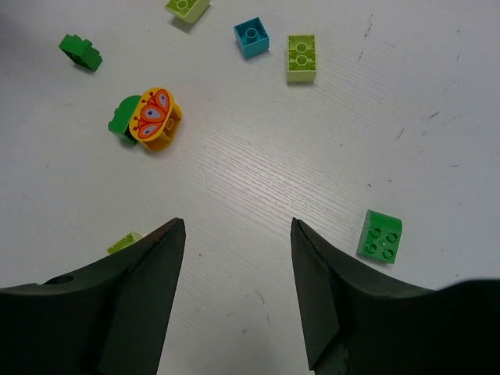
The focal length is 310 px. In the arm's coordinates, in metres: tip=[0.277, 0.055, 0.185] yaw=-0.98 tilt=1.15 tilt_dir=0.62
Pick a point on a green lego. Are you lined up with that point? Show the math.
Green lego: at (383, 230)
Spot straight below the gripper: (254, 251)
Error right in the image ≈ 0.125 m
Error up in the image ≈ 0.020 m
Image right, in the arm's axes = (cos(yaw), sin(yaw)) = (cos(-0.98), sin(-0.98)) = (0.557, -0.830)
Image up, in the arm's axes = (-sin(yaw), cos(yaw)) = (0.830, 0.557)
Move = error right · image right + error up · image up = 0.125 · (0.557, -0.830) + 0.020 · (0.830, 0.557) = (0.086, -0.093) m
New position = tip + move = (0.277, 0.055) + (0.086, -0.093) = (0.363, -0.038) m
Length of the move = √(0.086² + (-0.093)²) = 0.127 m
Lined up (within 0.02 m)? 0.127 ≥ 0.02, so no
